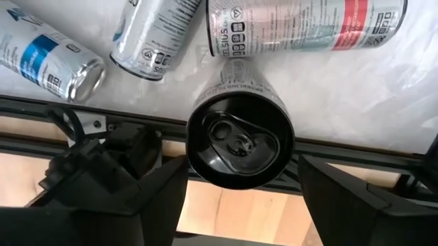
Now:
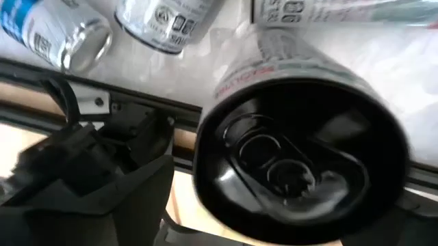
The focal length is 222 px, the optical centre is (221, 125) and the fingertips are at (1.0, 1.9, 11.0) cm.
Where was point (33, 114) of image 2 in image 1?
[37, 142]
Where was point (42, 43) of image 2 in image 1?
[54, 81]
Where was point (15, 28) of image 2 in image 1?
[32, 72]
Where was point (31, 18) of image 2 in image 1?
[45, 64]
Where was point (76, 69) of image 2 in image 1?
[79, 99]
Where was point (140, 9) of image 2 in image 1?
[130, 51]
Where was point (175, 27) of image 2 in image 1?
[157, 61]
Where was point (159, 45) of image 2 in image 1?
[145, 75]
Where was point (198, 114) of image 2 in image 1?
[181, 125]
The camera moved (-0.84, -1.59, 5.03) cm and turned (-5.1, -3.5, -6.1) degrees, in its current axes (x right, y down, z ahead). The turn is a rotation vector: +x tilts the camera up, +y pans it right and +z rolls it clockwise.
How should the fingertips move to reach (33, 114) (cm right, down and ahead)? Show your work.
Match in image 1: (37, 142)
Lens distortion: small
Corrected for the turn = (37, 142) rotated by (5.1, 3.5, 6.1) degrees = (59, 104)
Shift in x = 59 − 33 = 26 px
Pixels from centre = 59 − 221 = -162 px
Depth = (focal length × move right − pixels from centre × move ahead) ÷ shift = (222 × (-0.84) − (-162) × 5.03) ÷ 26 = (-186.48 − (-814.86)) ÷ 26 = 628.38 ÷ 26 = 24.2 cm
Right of the camera ≈ -20.8 cm
Down from the camera ≈ -1.2 cm
From the fingertips = (right, down, depth) − fingertips = (-20.8, -1.2, 24.2) − (1.0, 1.9, 11.0) = (-21.8, -3.1, 13.2) cm
Would closing now pinch that exact spot? no
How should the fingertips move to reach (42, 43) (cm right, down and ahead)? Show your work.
Match in image 1: (54, 81)
Lens distortion: small
Corrected for the turn = (54, 81) rotated by (5.1, 3.5, 6.1) degrees = (77, 46)
Shift in x = 77 − 42 = 35 px
Pixels from centre = 77 − 221 = -144 px
Depth = (focal length × move right − pixels from centre × move ahead) ÷ shift = (222 × (-0.84) − (-144) × 5.03) ÷ 35 = (-186.48 − (-724.32)) ÷ 35 = 537.84 ÷ 35 = 15.4 cm
Right of the camera ≈ -12.6 cm
Down from the camera ≈ -5.8 cm
From the fingertips = (right, down, depth) − fingertips = (-12.6, -5.8, 15.4) − (1.0, 1.9, 11.0) = (-13.6, -7.7, 4.4) cm
Would closing now pinch that exact spot? no
